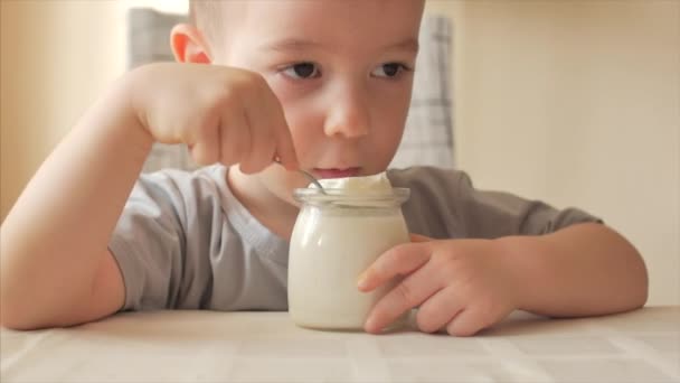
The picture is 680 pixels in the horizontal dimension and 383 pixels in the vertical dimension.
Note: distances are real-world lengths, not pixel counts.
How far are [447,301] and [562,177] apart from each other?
1.09m

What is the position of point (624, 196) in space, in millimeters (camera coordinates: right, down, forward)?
(570, 10, 1528)

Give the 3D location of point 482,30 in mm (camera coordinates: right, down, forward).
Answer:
(303, -342, 1624)

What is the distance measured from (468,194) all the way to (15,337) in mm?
596

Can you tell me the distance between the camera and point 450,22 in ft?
4.59

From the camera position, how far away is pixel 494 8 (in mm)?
1608

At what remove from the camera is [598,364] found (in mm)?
472

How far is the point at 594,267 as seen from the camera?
2.39 ft

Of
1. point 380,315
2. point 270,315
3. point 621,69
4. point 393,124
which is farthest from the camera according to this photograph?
point 621,69

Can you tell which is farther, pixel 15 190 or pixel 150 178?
pixel 15 190

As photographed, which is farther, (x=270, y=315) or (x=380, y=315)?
(x=270, y=315)

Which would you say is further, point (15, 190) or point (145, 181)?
point (15, 190)

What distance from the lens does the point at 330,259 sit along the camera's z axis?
1.89 ft

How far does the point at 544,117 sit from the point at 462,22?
0.87 feet

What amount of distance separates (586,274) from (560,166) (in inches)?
36.7

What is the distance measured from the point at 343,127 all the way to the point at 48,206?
0.27 meters

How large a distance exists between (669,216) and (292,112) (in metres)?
0.98

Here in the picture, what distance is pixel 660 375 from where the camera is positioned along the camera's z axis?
0.45m

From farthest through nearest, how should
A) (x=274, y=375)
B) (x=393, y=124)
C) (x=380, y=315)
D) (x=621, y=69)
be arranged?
(x=621, y=69), (x=393, y=124), (x=380, y=315), (x=274, y=375)

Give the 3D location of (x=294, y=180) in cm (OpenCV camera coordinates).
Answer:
(-5, -1, 83)

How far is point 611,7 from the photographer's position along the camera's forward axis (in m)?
1.51

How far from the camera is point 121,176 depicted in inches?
24.2

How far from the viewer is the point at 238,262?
33.1 inches
